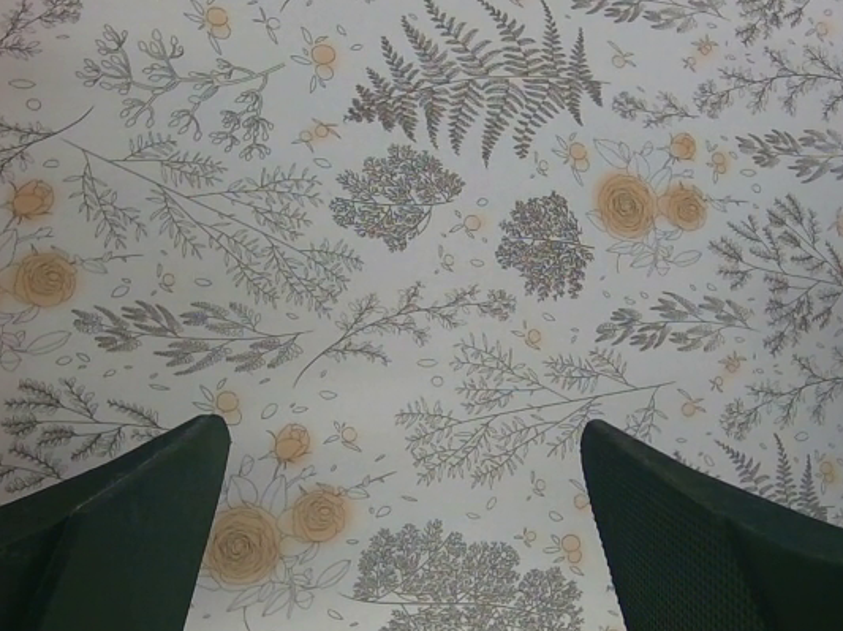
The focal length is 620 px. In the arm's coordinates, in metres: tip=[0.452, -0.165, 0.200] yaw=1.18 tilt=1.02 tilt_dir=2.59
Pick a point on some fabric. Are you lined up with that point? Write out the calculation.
Fabric: pixel (412, 223)
Going straight down, the gripper lands at: (316, 433)
Error right in the picture ≈ 0.048 m
Error up in the picture ≈ 0.114 m
Picture right, in the arm's axes = (cos(yaw), sin(yaw)) = (cos(1.18), sin(1.18)) = (0.381, 0.925)
Picture up, in the arm's axes = (-sin(yaw), cos(yaw)) = (-0.925, 0.381)
Move = error right * picture right + error up * picture up = 0.048 * (0.381, 0.925) + 0.114 * (-0.925, 0.381) = (-0.087, 0.088) m
New position = tip + move = (0.452, -0.165) + (-0.087, 0.088) = (0.365, -0.077) m
Distance to move = sqrt((-0.087)^2 + 0.088^2) = 0.124 m
Lined up (within 0.02 m)? 0.124 >= 0.02, so no
